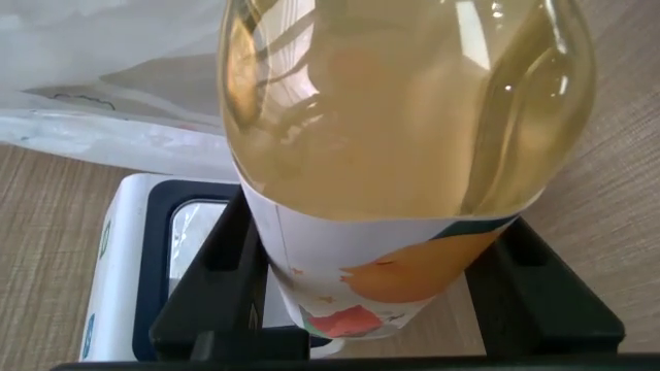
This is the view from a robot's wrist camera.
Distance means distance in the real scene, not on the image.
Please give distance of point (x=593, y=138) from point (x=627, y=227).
~2.7 inches
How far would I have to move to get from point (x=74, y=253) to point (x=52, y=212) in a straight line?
~1.2 inches
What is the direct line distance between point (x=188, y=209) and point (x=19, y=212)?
~4.3 inches
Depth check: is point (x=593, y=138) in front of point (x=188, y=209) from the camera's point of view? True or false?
false
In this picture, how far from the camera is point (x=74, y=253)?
~7.4 inches
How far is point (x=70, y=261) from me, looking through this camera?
~7.3 inches
